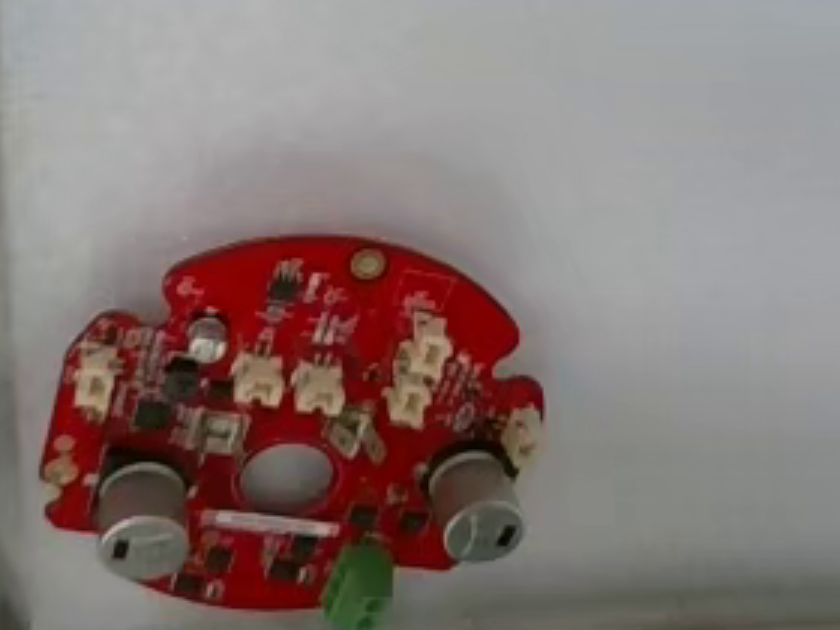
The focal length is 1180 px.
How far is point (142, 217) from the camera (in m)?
0.208
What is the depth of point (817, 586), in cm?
27.5
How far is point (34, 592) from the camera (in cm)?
23.3
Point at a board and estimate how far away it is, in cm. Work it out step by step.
Location: (286, 424)
Edges: (49, 424), (541, 424)
Apparent span = 541 - 49 = 492 px
Actual span: about 9.2 cm
Depth = focal length * actual span / apparent span = 1180 * 9.2 / 492 = 22.1 cm
